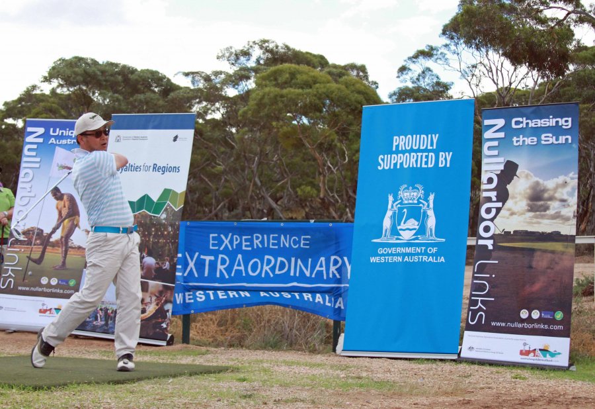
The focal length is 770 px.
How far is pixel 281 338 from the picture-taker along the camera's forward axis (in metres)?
9.30

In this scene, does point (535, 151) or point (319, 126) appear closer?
point (535, 151)

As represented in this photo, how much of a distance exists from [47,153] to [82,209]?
3.42 ft

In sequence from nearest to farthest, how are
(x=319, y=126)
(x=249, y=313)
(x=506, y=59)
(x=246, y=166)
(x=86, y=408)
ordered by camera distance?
(x=86, y=408) → (x=249, y=313) → (x=506, y=59) → (x=319, y=126) → (x=246, y=166)

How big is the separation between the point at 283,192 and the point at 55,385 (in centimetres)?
4115

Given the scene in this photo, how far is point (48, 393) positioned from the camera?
16.2 ft

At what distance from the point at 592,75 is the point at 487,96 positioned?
6144mm

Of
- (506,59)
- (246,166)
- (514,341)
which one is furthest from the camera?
(246,166)

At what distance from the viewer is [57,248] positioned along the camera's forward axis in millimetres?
10102

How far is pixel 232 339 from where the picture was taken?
9578mm

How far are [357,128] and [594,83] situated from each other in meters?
10.7

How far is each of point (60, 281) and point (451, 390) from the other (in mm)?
5938

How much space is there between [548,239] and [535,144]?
0.99 metres

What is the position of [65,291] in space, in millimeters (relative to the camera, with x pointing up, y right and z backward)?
(-1127, -3004, -10008)

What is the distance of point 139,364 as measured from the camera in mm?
6723

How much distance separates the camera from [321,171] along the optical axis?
35.9 metres

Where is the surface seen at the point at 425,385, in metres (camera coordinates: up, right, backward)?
(-1.45, 1.03, -6.20)

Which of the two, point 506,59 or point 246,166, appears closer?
point 506,59

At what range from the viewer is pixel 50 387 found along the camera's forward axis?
5.13 meters

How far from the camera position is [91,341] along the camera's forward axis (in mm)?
9523

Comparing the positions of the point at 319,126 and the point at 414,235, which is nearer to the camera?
the point at 414,235

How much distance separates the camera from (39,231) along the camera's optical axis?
10.2 meters

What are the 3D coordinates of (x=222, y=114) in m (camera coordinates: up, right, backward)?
(5.03, -4.19, -43.06)
